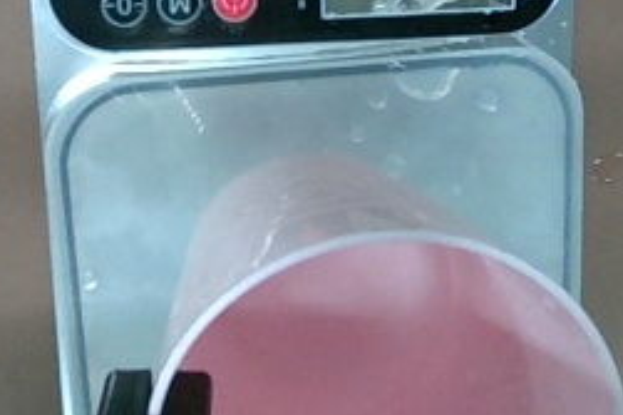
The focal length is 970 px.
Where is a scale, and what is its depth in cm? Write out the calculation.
Location: (244, 8)
Edge pixels: (45, 160), (578, 129)
Size in pixels = sqrt((578 - 45)^2 + (160 - 129)^2) = 534 px
True size: about 14.1 cm
Depth = focal length * true size / size in pixels = 970 * 14.1 / 534 = 25.6 cm
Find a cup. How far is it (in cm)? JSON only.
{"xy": [393, 361], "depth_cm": 23.3}
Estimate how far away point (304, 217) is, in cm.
17.7
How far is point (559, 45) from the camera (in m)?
0.266
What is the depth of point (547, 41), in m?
0.265
